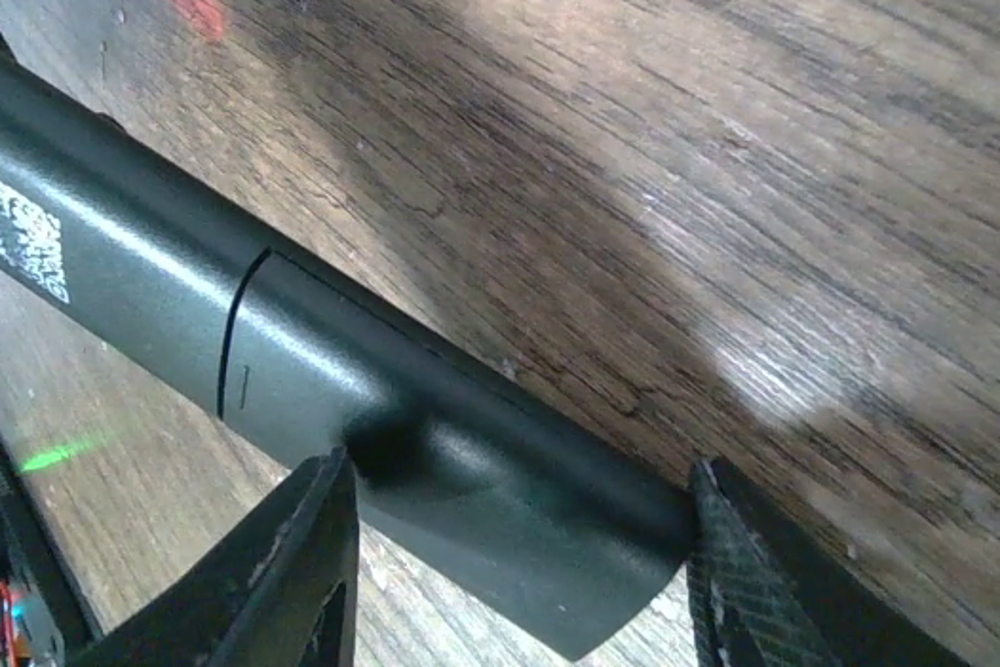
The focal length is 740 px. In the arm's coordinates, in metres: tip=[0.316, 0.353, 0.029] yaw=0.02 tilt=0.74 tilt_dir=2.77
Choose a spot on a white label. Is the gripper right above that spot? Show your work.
White label: at (6, 225)
Where the gripper would land: (550, 501)
Error right in the image ≈ -0.065 m
Error up in the image ≈ 0.034 m
Image right, in the arm's axes = (cos(yaw), sin(yaw)) = (cos(0.02), sin(0.02)) = (1.000, 0.020)
Image up, in the arm's axes = (-sin(yaw), cos(yaw)) = (-0.020, 1.000)
Move = error right × image right + error up × image up = -0.065 × (1.000, 0.020) + 0.034 × (-0.020, 1.000) = (-0.066, 0.033) m
Target = tip + move = (0.316, 0.353) + (-0.066, 0.033) = (0.250, 0.386) m
Length of the move = √((-0.066)² + 0.033²) = 0.074 m
Lined up (within 0.02 m)? 0.074 ≥ 0.02, so no
